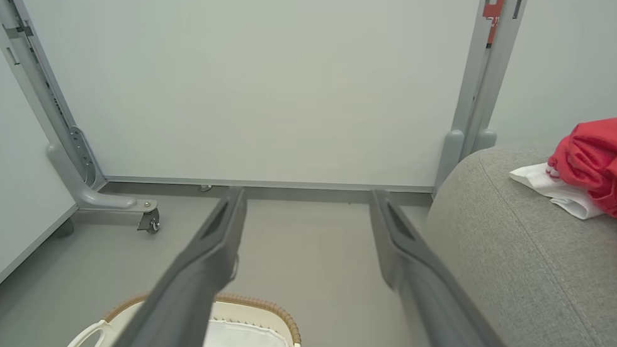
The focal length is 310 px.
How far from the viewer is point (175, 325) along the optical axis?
0.202 feet

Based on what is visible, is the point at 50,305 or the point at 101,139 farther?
the point at 101,139

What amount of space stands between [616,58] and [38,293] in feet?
4.49

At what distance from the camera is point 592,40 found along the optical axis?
0.61m

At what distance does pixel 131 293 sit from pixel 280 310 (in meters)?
0.44

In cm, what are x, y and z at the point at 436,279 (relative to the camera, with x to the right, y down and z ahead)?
(3.0, 2.5, 7.2)

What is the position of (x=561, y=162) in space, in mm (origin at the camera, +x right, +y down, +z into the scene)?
(259, -11, 318)

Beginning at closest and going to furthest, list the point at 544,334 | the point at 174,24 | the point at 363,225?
the point at 544,334
the point at 174,24
the point at 363,225

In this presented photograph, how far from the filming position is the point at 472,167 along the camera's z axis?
1.494 feet

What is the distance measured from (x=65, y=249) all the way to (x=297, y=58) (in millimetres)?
805

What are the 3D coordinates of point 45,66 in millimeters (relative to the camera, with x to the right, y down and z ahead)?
(-686, -281, 781)

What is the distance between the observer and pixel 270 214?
89.8cm

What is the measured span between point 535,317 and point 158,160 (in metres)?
0.92

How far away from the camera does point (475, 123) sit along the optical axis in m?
0.73

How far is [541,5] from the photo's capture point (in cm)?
60.0

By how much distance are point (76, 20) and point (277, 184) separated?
2.062ft

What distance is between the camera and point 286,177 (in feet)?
2.86

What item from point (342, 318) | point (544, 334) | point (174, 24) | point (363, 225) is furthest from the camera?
point (363, 225)

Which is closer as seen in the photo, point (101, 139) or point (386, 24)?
point (386, 24)

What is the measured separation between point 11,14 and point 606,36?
4.192 feet

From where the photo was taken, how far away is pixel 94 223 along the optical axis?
0.90 m

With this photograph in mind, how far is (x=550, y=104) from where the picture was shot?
68.8 cm

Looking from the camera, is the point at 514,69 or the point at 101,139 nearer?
the point at 514,69
